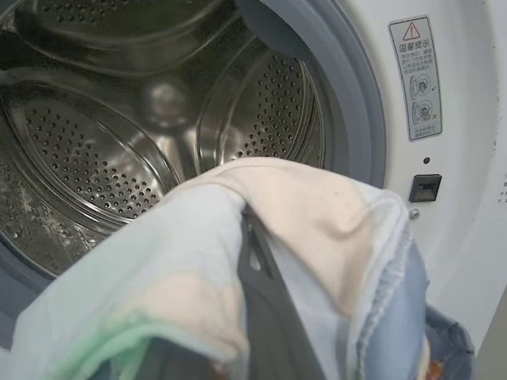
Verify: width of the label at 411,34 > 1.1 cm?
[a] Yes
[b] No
[a] Yes
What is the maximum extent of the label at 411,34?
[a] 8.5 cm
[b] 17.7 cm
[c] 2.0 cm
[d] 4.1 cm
[a] 8.5 cm
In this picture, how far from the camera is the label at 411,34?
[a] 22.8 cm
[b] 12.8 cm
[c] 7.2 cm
[a] 22.8 cm
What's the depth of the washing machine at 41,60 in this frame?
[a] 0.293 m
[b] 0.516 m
[b] 0.516 m
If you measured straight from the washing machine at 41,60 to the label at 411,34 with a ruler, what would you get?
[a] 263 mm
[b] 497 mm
[b] 497 mm
